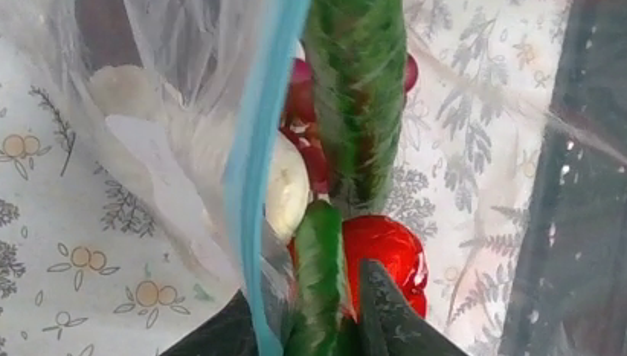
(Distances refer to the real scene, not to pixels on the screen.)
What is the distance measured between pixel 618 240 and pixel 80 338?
11.92 inches

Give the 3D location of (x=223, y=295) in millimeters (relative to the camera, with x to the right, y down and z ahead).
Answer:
(-46, 60, 336)

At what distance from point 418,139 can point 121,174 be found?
15.4 centimetres

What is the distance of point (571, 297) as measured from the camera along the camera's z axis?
376 mm

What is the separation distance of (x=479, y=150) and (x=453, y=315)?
0.304 ft

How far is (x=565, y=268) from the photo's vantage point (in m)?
0.374

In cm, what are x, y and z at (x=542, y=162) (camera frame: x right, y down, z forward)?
(12.9, -0.9, 36.6)

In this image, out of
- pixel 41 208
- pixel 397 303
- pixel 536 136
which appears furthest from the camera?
pixel 536 136

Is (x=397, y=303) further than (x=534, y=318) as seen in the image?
No

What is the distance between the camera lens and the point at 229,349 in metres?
0.091

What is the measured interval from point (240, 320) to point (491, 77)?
28.6 centimetres

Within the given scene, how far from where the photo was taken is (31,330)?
32.0 cm

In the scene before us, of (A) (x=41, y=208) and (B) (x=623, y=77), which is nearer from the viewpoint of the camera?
(A) (x=41, y=208)

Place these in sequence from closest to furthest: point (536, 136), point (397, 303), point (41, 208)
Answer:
point (397, 303)
point (41, 208)
point (536, 136)

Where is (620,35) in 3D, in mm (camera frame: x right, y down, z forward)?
(176, -81, 370)

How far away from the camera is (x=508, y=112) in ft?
1.183

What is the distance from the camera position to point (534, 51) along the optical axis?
361mm

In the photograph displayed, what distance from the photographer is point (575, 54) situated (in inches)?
14.41

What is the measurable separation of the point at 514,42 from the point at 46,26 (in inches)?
9.41

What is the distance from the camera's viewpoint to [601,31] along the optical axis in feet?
1.208

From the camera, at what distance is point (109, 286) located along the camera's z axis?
32.6 centimetres
